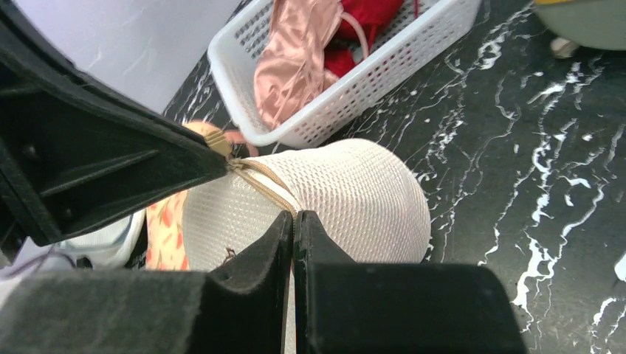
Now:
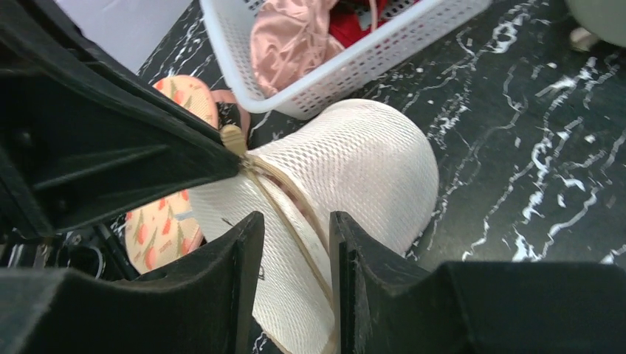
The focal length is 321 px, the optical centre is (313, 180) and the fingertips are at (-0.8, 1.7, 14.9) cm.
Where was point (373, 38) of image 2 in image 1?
[364, 66]
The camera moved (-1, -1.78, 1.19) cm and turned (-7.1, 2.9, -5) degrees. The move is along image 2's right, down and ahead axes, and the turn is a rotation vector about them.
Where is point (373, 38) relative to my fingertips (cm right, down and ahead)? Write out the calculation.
Same point in image 1: (364, 66)
Lens distortion: small
Without the rotation = (364, 66) rotated by (7.1, -2.9, 5) degrees = (362, 25)
Parallax in y = 25 - 38 = -13 px
Pixels from centre = 25 - 180 = -155 px
Depth = (focal length * move down - pixels from centre * move ahead) / parallax = (321 * (-1.78) - (-155) * 1.19) / (-13) = (-571.38 - (-184.45)) / (-13) = -386.93 / (-13) = 29.8 cm
Right of the camera = (x - centre x) * depth / focal length = (373 - 313) * 29.8 / 321 = 5.6 cm
Down from the camera = (y - centre y) * depth / focal length = (38 - 180) * 29.8 / 321 = -13.2 cm
Offset = (right, down, depth) - fingertips = (5.6, -13.2, 29.8) - (-0.8, 1.7, 14.9) = (6.4, -14.9, 14.9) cm
Is that point where the fingertips would close? no
